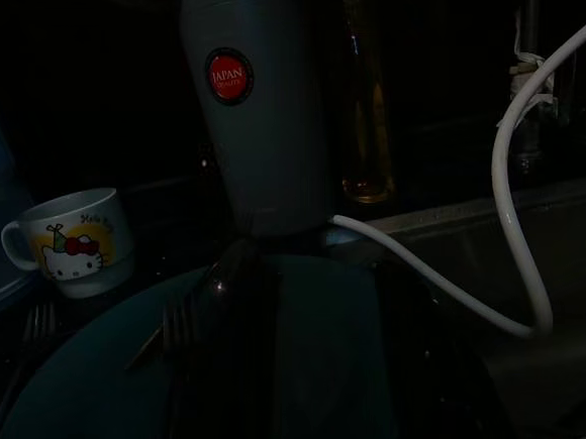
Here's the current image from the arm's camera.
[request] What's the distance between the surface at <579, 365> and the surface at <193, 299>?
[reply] 44.3 centimetres.
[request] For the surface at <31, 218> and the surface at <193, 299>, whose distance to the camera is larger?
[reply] The surface at <31, 218>.
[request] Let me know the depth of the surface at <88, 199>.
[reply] 39.5 centimetres.
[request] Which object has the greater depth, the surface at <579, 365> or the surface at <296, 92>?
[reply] The surface at <579, 365>.
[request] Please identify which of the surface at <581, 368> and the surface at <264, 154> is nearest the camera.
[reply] The surface at <264, 154>.
